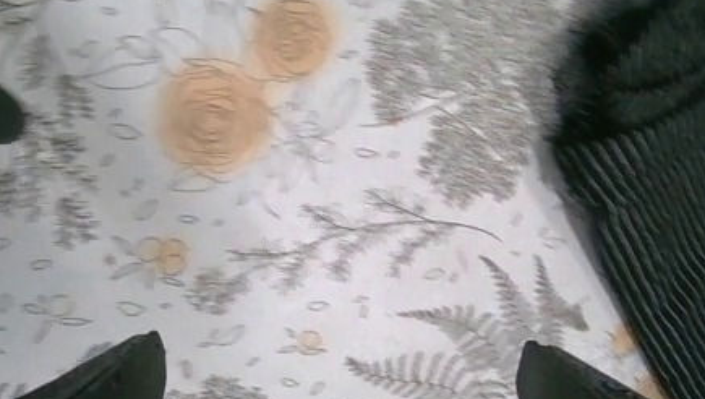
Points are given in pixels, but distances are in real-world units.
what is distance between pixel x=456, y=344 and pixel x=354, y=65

0.126 m

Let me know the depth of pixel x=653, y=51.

0.276 m

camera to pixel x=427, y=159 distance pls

0.283 m

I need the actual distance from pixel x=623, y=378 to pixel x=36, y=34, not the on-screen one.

0.294 m

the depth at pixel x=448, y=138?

0.285 m

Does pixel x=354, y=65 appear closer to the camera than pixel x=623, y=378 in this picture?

yes

